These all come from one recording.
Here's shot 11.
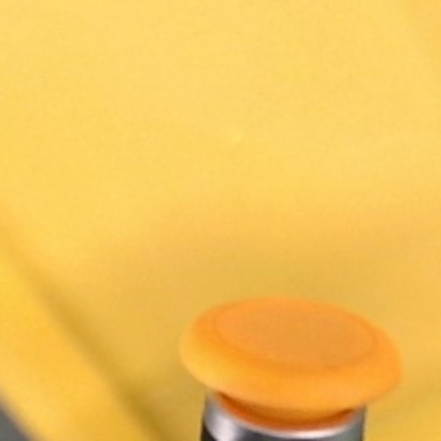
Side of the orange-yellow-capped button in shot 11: right.
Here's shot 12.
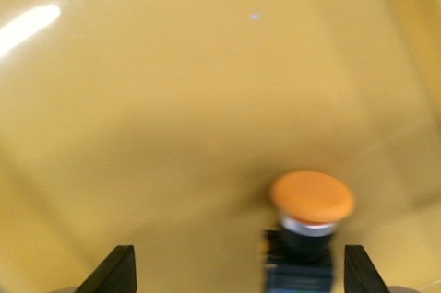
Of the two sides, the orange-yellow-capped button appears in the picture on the right.
